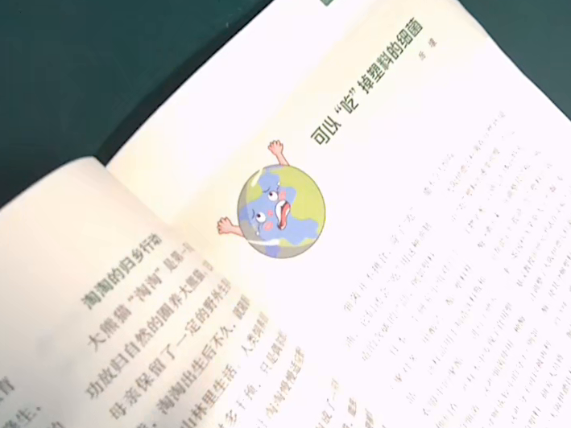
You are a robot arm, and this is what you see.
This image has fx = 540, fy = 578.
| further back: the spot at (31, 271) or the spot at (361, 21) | The spot at (361, 21) |
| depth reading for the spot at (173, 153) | 20.4 centimeters |
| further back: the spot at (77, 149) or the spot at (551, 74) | The spot at (551, 74) |
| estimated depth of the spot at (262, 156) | 21.0 centimeters |
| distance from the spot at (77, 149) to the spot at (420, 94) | 13.7 centimeters |
